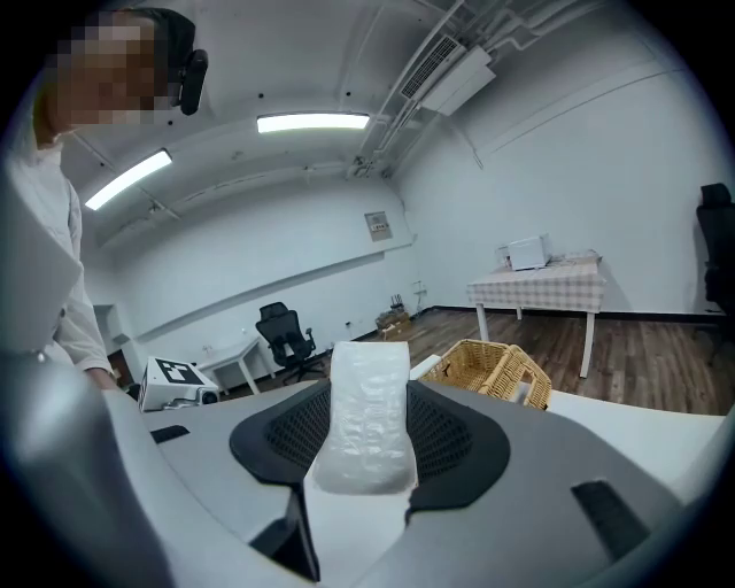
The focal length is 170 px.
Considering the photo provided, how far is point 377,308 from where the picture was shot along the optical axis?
10.277ft

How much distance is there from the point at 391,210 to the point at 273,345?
302.1cm

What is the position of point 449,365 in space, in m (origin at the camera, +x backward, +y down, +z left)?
(-0.361, 0.158, -0.186)

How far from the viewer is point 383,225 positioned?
3.105m

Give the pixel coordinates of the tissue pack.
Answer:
(365, 435)

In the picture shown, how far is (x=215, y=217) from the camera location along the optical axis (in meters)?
2.054

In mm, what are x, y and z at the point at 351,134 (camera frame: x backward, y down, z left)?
(-2077, -2451, 245)

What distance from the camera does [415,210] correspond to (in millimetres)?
2985

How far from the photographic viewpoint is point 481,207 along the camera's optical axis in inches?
74.63

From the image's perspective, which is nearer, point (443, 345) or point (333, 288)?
point (443, 345)

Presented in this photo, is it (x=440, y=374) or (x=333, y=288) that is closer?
(x=440, y=374)

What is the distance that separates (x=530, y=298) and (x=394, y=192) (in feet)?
10.360

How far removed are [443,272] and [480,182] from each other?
5.099 feet

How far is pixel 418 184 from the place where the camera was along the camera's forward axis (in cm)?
265.9

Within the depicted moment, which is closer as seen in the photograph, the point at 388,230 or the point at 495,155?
the point at 495,155

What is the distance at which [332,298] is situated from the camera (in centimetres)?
283.3

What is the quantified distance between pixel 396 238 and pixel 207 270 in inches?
128.43

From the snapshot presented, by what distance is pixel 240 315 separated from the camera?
2.276 meters
